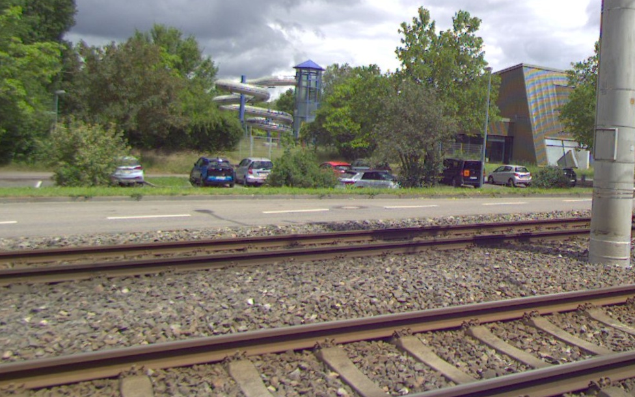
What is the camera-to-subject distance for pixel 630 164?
7.75 meters

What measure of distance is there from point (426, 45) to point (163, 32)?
4906 centimetres

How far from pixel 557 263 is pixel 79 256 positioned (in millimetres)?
5615

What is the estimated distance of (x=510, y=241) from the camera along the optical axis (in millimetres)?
8581

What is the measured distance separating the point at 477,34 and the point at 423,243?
33.7 m

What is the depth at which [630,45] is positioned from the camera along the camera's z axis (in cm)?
732

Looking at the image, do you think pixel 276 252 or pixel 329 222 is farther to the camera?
pixel 329 222

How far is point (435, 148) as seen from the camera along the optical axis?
26.4 m

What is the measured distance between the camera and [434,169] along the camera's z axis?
2725 cm

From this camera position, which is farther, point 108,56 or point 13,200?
point 108,56

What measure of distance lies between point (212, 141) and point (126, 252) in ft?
141

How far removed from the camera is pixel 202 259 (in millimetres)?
7382

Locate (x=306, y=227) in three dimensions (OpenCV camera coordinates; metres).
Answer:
(-0.14, 0.42, 10.04)

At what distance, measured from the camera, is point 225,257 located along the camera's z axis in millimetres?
7474

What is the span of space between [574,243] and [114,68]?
3744cm

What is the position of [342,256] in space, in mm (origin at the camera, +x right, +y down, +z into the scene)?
(314, 646, 7639)

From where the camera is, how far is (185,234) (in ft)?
30.2

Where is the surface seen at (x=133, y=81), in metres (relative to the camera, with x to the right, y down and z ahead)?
(-11.35, -7.16, 42.86)

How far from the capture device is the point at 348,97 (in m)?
43.4

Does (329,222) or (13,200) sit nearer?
(329,222)

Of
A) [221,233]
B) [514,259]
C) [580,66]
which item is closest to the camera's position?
[514,259]

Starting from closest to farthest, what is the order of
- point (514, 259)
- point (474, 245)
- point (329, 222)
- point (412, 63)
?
point (514, 259), point (474, 245), point (329, 222), point (412, 63)

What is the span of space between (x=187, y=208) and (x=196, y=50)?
7070cm
